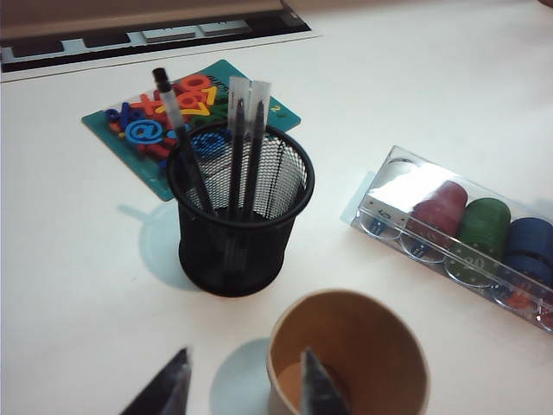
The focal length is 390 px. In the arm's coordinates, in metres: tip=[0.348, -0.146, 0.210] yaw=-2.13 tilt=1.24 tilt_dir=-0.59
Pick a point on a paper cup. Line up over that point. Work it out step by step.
Paper cup: at (346, 354)
Where the gripper would land: below the image
Offset right in the image ~ 0.060 m
Offset up in the image ~ 0.061 m
Image right, in the arm's axes = (cos(yaw), sin(yaw)) = (cos(-2.13), sin(-2.13)) = (-0.531, -0.848)
Image up, in the arm's axes = (-sin(yaw), cos(yaw)) = (0.848, -0.531)
Move = offset right * image right + offset up * image up = 0.060 * (-0.531, -0.848) + 0.061 * (0.848, -0.531) = (0.020, -0.083) m
New position = tip + move = (0.348, -0.146) + (0.020, -0.083) = (0.368, -0.229) m
Length of the move = sqrt(0.020**2 + (-0.083)**2) = 0.085 m
Lined up already (within 0.02 m)? 0.085 >= 0.02, so no
